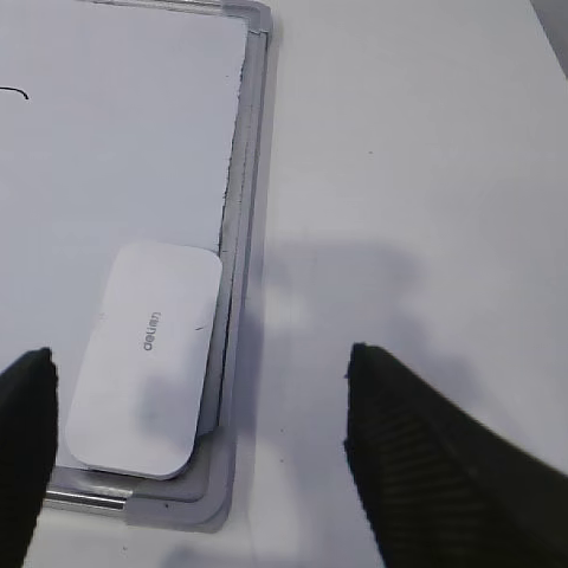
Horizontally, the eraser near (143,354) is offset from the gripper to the left.
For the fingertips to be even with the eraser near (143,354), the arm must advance 0.144 metres.
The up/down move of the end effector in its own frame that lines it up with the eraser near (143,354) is 0.087 metres down.
